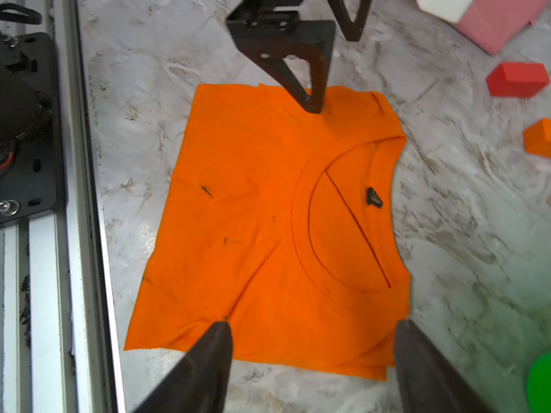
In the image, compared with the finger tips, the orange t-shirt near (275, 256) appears higher.
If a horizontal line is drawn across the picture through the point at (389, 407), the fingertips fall above it.
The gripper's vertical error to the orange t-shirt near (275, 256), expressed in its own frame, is 8 cm down.
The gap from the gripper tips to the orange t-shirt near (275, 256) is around 16 cm.
